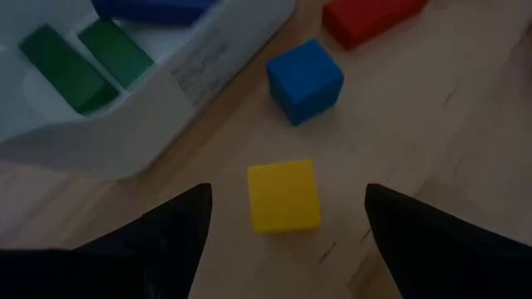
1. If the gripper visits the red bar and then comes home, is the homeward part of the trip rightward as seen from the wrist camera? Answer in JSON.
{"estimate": "no"}
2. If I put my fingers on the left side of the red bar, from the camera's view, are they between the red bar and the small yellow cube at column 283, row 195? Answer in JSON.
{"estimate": "yes"}
